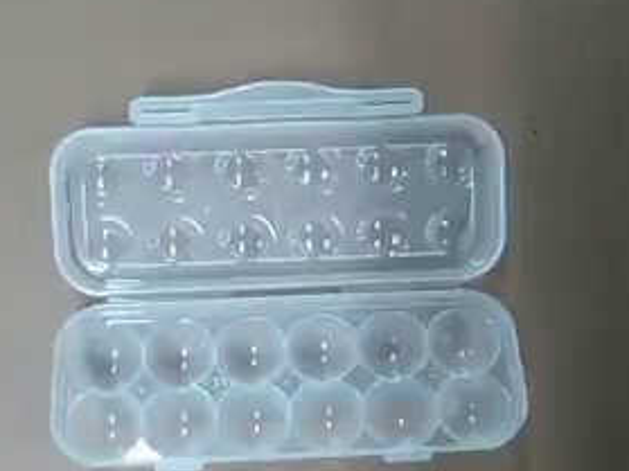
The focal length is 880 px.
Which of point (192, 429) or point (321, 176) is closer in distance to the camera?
point (192, 429)

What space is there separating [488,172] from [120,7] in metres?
0.271

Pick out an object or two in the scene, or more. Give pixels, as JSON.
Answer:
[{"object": "clear plastic egg carton", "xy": [287, 303]}]

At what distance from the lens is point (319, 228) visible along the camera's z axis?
2.001ft

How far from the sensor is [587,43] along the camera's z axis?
2.051ft

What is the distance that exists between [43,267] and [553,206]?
0.355m

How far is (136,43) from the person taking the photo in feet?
1.973

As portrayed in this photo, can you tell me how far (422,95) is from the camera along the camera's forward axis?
1.948 feet

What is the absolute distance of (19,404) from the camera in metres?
0.594

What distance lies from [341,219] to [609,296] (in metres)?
0.197

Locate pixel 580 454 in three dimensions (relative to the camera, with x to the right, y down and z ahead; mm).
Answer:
(190, 157, 621)

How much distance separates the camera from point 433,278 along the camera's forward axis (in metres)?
0.610

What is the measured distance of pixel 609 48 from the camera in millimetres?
626

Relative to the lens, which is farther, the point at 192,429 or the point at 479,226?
the point at 479,226

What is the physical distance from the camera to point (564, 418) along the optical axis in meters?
0.621

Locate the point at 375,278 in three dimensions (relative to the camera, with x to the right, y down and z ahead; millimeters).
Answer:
(42, 31, 609)

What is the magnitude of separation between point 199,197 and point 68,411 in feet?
0.558

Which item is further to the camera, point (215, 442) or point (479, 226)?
point (479, 226)
